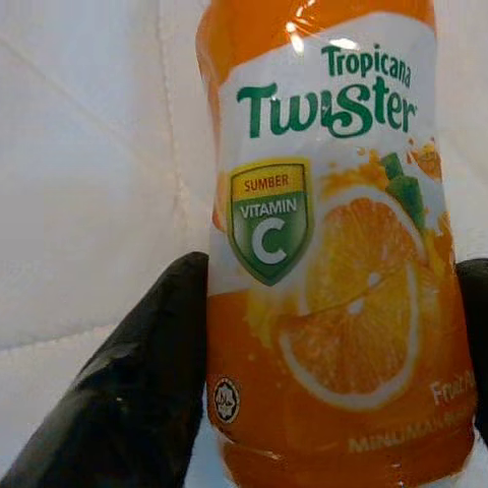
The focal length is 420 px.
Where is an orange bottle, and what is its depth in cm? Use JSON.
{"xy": [341, 386], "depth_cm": 6.7}
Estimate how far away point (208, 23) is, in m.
0.083
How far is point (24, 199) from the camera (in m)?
0.106
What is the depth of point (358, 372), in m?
0.068
